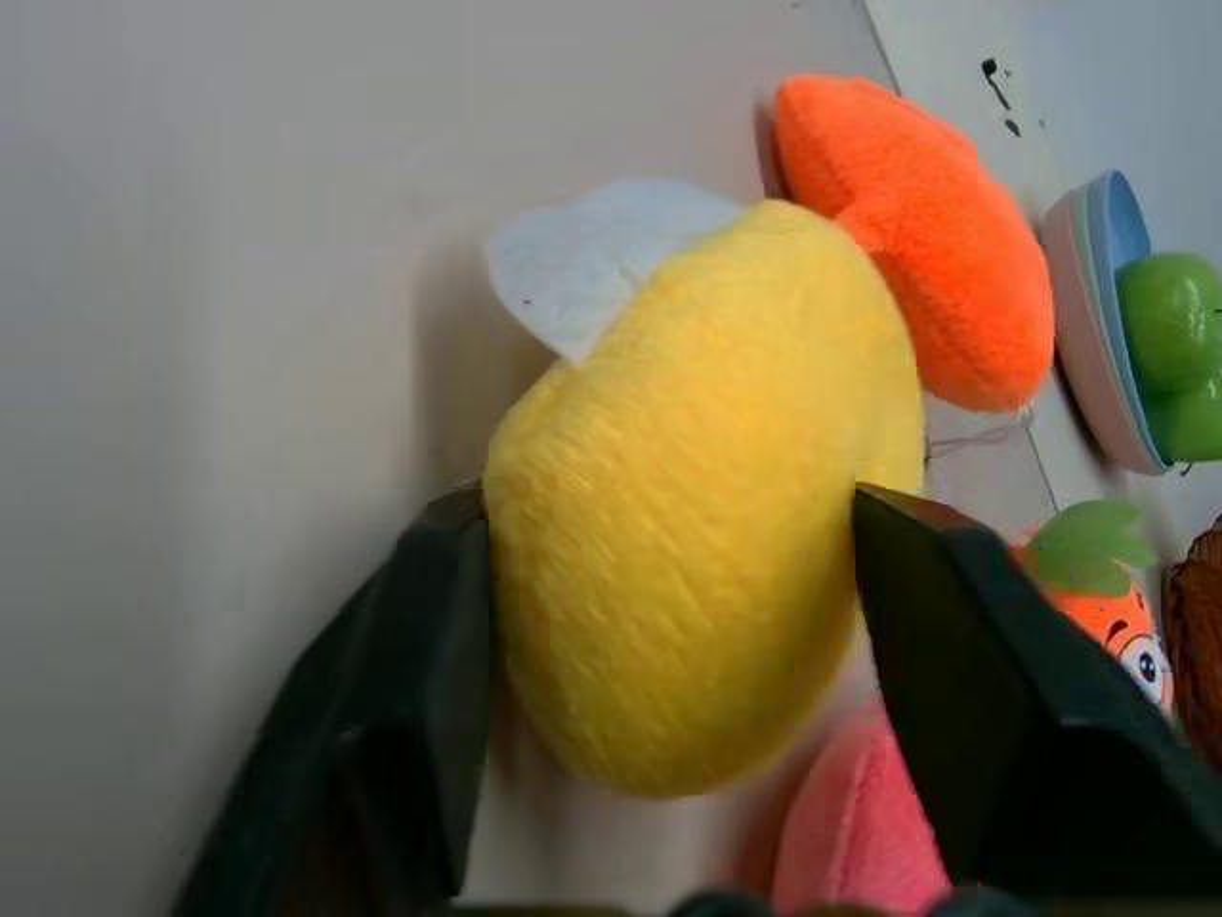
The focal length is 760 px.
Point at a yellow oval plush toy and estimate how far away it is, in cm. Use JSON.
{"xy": [673, 476], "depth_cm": 8.4}
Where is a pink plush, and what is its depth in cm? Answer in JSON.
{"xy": [860, 845], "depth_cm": 11.4}
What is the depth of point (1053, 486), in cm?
33.7
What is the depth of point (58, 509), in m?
0.069
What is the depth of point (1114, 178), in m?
0.447
